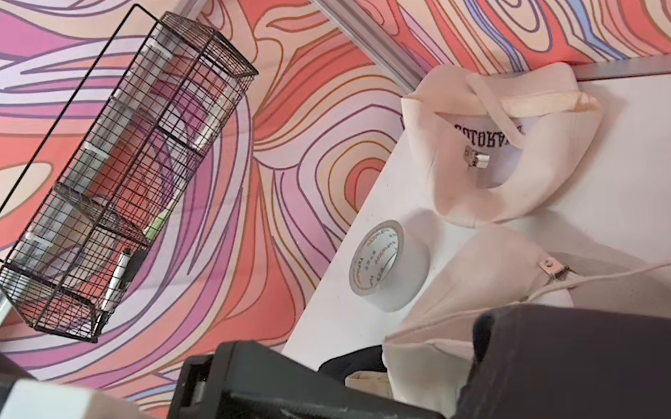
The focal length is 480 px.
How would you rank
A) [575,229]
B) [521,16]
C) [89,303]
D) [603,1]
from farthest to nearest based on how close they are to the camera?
1. [89,303]
2. [521,16]
3. [603,1]
4. [575,229]

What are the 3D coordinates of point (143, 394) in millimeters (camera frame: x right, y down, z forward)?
(-293, 264, 749)

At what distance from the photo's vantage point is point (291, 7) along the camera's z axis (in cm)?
75.5

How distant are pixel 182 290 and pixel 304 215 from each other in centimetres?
22.1

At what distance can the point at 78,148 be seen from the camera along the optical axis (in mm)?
625

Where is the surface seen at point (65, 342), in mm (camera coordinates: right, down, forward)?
(-382, 175, 692)

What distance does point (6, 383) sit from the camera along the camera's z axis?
0.120m

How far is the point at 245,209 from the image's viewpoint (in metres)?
0.770

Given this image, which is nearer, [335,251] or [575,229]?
[575,229]

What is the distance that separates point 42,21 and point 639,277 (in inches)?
28.33

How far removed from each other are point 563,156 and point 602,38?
0.159 m

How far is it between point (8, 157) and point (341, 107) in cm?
47.8

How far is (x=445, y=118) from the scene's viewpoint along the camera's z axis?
1.889 feet

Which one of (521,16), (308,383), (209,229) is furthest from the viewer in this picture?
(209,229)

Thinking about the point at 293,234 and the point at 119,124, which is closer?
the point at 119,124

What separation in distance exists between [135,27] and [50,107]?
0.150 m

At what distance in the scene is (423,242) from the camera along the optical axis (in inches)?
23.68

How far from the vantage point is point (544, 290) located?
0.395 meters

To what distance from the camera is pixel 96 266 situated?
2.072 ft

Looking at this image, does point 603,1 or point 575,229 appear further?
point 603,1

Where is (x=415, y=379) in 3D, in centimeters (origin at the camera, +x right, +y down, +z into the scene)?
(5.4, 10.6, 32.5)

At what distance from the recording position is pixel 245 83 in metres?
0.618

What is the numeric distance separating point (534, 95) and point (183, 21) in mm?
453
